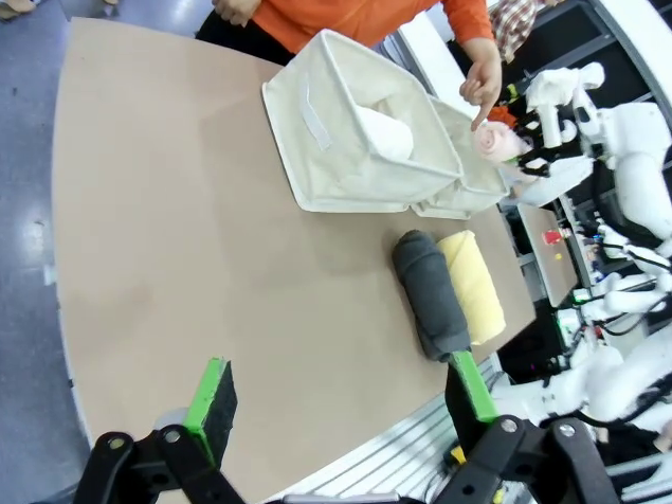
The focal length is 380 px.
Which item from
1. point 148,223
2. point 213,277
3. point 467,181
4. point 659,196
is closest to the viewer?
point 148,223

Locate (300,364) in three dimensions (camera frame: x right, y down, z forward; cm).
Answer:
(-4.0, 12.5, 41.3)

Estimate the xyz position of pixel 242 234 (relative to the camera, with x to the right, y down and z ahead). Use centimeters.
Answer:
(-10.6, -2.0, 42.6)

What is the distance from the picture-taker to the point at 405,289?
0.600 metres

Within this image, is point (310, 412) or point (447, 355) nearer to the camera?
point (310, 412)

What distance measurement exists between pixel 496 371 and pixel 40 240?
1462mm

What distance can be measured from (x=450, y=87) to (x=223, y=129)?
1.300 meters

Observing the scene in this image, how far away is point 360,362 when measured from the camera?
0.480 m

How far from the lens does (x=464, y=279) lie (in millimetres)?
696

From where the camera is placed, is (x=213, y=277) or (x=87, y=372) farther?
(x=213, y=277)

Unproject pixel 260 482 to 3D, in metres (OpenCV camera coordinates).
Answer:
(-0.073, 0.223, 0.320)

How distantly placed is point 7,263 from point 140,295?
2.938 feet

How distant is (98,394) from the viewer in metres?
0.255

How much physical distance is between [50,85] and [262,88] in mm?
1107

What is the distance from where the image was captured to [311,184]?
49.7cm

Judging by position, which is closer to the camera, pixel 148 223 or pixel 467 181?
pixel 148 223

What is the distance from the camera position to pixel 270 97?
53.3cm

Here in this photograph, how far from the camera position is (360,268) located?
55.1 cm

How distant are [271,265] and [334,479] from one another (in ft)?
1.224

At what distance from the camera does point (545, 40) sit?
377.8 cm

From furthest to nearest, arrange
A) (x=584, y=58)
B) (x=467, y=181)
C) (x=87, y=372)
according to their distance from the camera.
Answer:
(x=584, y=58)
(x=467, y=181)
(x=87, y=372)

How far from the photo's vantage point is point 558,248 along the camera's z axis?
2.422 meters

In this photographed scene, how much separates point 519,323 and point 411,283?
0.553 metres
